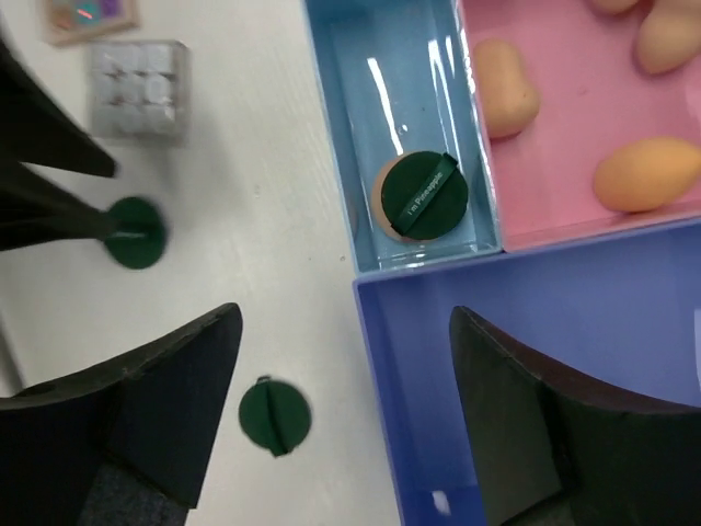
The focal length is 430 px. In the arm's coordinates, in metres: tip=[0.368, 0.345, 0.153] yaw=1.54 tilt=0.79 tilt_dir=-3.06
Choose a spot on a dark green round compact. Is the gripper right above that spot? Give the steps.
Dark green round compact: at (424, 194)
Spot straight below the gripper: (365, 286)
Error right in the picture ≈ 0.030 m
Error up in the picture ≈ 0.049 m
Picture right, in the arm's axes = (cos(yaw), sin(yaw)) = (cos(1.54), sin(1.54)) = (0.031, 1.000)
Picture up, in the arm's axes = (-sin(yaw), cos(yaw)) = (-1.000, 0.031)
Move = error right × picture right + error up × picture up = 0.030 × (0.031, 1.000) + 0.049 × (-1.000, 0.031) = (-0.048, 0.032) m
Goal = tip + move = (0.368, 0.345) + (-0.048, 0.032) = (0.320, 0.377) m
Distance to move = √((-0.048)² + 0.032²) = 0.058 m
Lined up (within 0.02 m)? 0.058 ≥ 0.02, so no
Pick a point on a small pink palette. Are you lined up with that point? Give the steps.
Small pink palette: at (73, 21)
Spot straight below the gripper: (365, 286)
Error right in the picture ≈ -0.220 m
Error up in the picture ≈ 0.177 m
Picture right, in the arm's axes = (cos(yaw), sin(yaw)) = (cos(1.54), sin(1.54)) = (0.031, 1.000)
Picture up, in the arm's axes = (-sin(yaw), cos(yaw)) = (-1.000, 0.031)
Move = error right × picture right + error up × picture up = -0.220 × (0.031, 1.000) + 0.177 × (-1.000, 0.031) = (-0.184, -0.215) m
Goal = tip + move = (0.368, 0.345) + (-0.184, -0.215) = (0.184, 0.130) m
Distance to move = √((-0.184)² + (-0.215)²) = 0.283 m
Lined up (within 0.02 m)? 0.283 ≥ 0.02, so no
